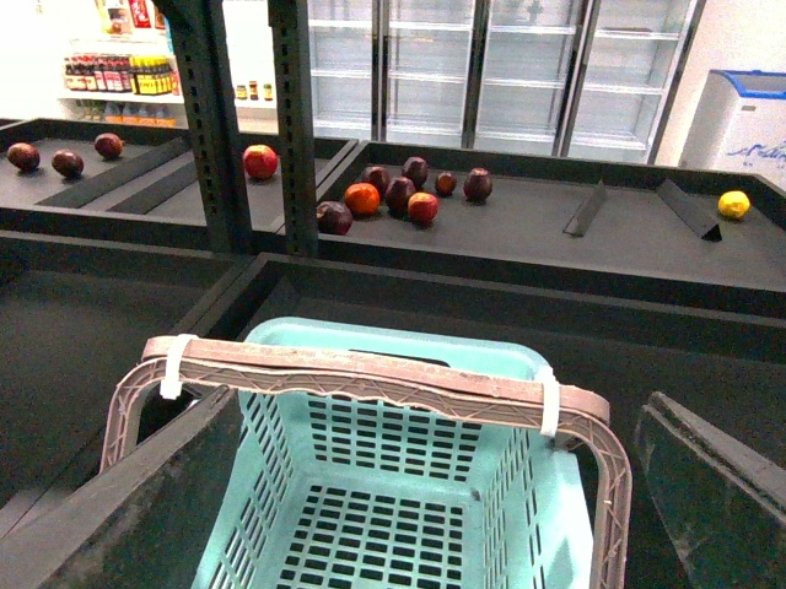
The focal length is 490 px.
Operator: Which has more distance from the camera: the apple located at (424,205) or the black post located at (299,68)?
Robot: The apple.
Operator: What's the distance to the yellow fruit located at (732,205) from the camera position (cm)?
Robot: 131.3 cm.
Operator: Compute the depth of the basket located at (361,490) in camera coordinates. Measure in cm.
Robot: 55.7 cm.
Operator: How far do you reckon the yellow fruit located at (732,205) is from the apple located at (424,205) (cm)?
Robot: 84.7 cm.
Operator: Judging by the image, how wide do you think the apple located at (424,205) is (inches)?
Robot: 3.0 in.
